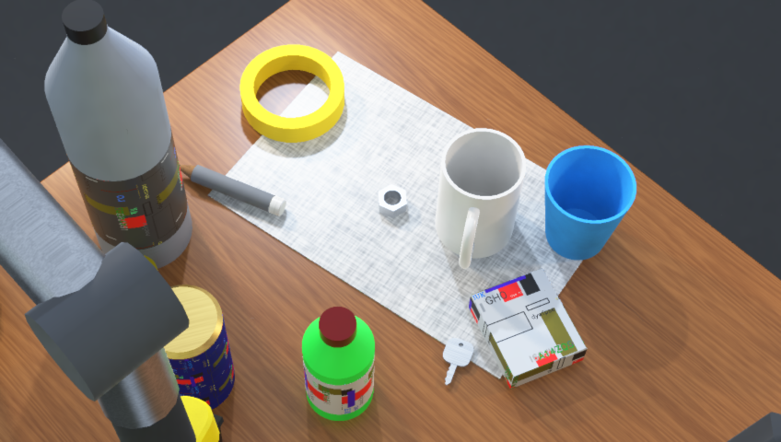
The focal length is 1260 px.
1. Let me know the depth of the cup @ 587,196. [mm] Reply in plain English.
The depth of the cup @ 587,196 is 1177 millimeters.
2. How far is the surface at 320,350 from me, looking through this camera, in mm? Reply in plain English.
The camera is separated from the surface at 320,350 by 1000 millimeters.
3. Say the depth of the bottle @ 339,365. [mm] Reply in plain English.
The distance between the lens and the bottle @ 339,365 is 1001 millimeters.
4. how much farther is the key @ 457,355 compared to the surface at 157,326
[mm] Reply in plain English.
The depth of the key @ 457,355 exceeds that of the surface at 157,326 by 460 millimeters.
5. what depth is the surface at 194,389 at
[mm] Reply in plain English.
From where the picture was taken, the surface at 194,389 is about 1039 millimeters away.
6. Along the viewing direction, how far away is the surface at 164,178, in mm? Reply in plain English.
Measured from the camera, the surface at 164,178 is 1056 millimeters away.
